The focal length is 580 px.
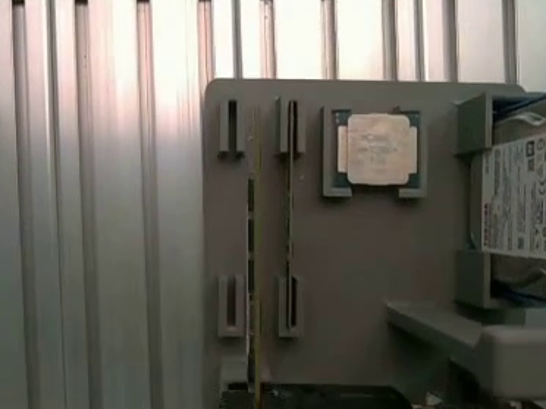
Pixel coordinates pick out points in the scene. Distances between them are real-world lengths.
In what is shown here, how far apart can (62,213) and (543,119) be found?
0.909ft

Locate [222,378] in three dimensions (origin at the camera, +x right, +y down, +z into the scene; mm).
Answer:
(-29, 100, 326)

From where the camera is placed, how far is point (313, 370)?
14.22 inches

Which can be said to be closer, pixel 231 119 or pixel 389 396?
pixel 389 396

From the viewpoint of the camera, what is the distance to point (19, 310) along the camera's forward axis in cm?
35.1

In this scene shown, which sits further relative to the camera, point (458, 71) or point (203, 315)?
point (458, 71)

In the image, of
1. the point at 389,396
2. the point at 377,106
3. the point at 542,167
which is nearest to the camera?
the point at 542,167

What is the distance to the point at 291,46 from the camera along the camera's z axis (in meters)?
0.378

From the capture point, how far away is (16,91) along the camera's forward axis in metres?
0.358

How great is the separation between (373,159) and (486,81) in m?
0.099

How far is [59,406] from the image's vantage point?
0.351m

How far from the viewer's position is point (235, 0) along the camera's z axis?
377 millimetres

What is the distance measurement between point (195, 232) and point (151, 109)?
84 mm

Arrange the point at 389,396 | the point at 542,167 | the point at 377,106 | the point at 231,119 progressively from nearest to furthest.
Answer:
the point at 542,167 < the point at 389,396 < the point at 231,119 < the point at 377,106

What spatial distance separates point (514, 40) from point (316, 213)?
175mm

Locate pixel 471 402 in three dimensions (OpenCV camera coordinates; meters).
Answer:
(0.116, 0.117, 0.344)

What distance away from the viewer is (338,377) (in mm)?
363

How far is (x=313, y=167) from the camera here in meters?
0.367

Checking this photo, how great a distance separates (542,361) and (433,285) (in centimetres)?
13.6

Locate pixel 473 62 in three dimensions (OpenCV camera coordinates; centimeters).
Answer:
(12.9, -9.2, 39.0)

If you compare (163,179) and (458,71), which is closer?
(163,179)

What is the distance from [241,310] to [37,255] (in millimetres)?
134

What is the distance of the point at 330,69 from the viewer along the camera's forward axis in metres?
0.383
